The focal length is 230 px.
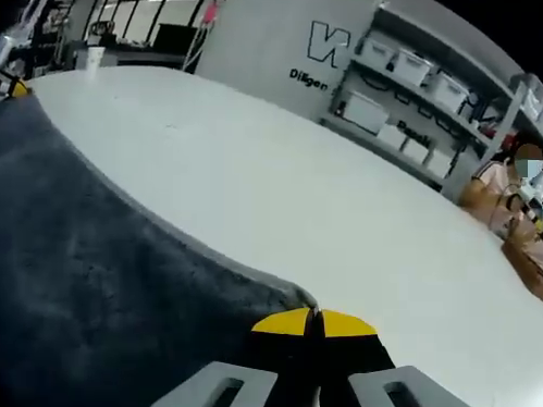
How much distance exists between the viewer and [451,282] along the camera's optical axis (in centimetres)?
22.9

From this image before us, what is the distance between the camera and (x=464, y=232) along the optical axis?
0.448 m

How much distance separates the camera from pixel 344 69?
6.403 feet

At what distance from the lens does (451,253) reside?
308 mm

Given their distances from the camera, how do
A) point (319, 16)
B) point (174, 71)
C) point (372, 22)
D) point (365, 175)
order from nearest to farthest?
point (365, 175) → point (174, 71) → point (372, 22) → point (319, 16)

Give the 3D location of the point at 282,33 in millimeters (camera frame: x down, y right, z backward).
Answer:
(-1903, 40, -2068)

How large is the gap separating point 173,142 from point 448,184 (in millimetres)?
1411

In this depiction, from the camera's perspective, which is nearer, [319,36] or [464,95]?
[464,95]

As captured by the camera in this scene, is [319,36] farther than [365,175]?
Yes

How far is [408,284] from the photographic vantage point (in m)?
0.200

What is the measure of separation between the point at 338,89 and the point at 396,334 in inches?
97.23

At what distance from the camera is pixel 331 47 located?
1.990 meters

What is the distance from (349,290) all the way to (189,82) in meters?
0.817

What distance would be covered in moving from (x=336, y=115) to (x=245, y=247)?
6.586ft

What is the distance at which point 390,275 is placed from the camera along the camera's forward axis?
20.4cm

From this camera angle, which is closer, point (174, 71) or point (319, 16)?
point (174, 71)

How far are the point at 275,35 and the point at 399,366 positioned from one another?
282.1cm

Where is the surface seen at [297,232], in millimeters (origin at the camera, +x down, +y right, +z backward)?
(27, 24, -216)

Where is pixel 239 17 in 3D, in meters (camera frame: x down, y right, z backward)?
(-2.173, -0.477, -2.058)

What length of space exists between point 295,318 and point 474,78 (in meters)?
2.636

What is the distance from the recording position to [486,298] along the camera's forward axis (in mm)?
219

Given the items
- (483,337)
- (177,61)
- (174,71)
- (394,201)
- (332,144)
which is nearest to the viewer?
(483,337)

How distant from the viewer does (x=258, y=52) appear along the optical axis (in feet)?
7.357
